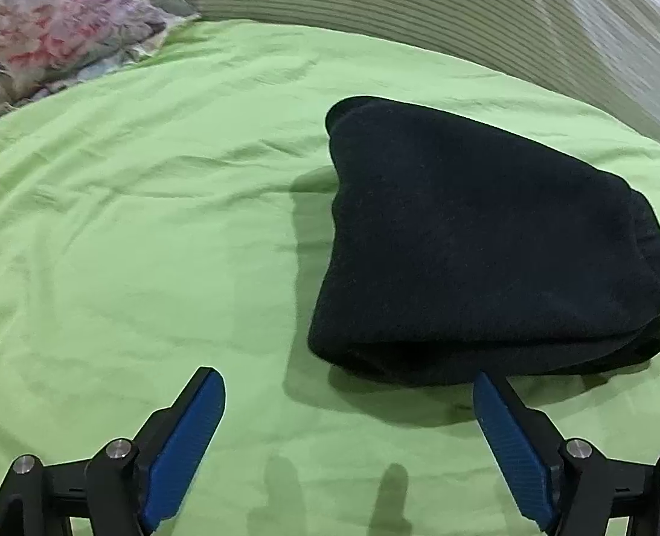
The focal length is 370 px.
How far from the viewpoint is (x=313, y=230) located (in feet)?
0.750

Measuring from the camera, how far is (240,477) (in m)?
0.133

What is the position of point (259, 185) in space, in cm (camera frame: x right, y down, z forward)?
(-4.9, -5.7, 24.8)

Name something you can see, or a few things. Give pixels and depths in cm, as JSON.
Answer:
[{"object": "pants", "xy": [477, 252], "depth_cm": 15.8}]

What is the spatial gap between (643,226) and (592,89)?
0.383 meters

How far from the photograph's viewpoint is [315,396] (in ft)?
0.532

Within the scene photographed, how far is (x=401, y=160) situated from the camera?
0.172 metres

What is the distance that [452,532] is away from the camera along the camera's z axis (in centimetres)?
12.7

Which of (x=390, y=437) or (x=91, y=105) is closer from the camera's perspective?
(x=390, y=437)

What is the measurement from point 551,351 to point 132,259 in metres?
0.229

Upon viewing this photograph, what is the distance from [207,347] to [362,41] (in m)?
0.416

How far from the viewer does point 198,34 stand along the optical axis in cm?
40.2

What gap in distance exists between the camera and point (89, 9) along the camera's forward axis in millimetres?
314

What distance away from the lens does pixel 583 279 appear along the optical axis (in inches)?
6.54

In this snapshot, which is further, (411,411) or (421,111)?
(421,111)

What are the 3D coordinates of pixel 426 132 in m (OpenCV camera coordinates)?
(0.051, -0.072, 0.184)

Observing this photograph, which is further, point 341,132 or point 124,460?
point 341,132

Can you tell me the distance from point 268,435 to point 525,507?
4.31 inches
